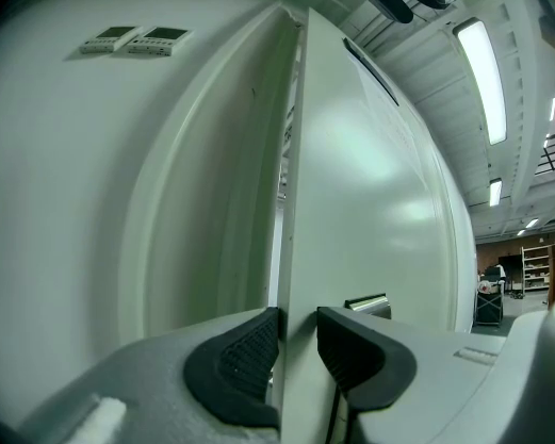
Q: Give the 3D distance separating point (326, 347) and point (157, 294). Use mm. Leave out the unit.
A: 124
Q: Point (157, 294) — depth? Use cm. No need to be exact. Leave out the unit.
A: 10
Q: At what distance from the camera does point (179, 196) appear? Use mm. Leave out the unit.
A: 119
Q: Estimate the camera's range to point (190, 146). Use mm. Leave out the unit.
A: 128
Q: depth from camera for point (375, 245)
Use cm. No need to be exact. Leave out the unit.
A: 14
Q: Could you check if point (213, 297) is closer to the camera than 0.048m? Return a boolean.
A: false
